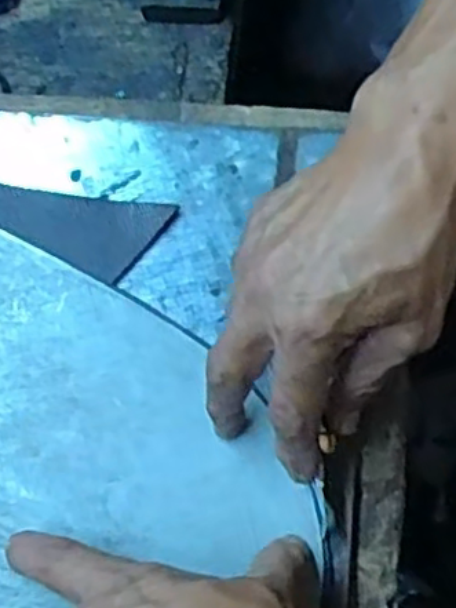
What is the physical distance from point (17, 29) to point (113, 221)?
18.5cm

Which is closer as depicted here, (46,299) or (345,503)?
(345,503)

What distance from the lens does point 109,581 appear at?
325 mm

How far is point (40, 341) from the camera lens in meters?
0.432

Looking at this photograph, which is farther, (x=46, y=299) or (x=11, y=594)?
(x=46, y=299)

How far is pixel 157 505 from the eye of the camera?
0.399 m

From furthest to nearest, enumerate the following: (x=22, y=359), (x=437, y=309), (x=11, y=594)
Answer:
(x=22, y=359) → (x=11, y=594) → (x=437, y=309)

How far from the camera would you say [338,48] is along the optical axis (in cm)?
118.0

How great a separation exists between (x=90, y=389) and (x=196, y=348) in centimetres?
5.5

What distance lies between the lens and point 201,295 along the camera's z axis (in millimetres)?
440

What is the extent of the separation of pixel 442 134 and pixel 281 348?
0.099 meters

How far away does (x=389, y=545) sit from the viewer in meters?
0.395

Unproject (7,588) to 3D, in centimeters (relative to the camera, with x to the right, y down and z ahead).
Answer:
(-9.7, 12.4, 38.7)

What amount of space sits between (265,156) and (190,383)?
13.2cm

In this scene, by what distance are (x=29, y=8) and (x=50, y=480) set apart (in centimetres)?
32.5

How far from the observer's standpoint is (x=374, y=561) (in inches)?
15.44

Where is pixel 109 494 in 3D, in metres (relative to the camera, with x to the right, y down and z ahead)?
(-0.054, 0.086, 0.402)

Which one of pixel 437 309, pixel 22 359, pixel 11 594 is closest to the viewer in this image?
pixel 437 309

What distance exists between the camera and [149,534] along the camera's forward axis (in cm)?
39.3

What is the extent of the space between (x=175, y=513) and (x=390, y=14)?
87.4 centimetres

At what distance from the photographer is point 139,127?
1.565 ft

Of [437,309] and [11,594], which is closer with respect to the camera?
[437,309]

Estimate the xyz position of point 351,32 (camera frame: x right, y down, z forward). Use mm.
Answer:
(167, -367, 1150)
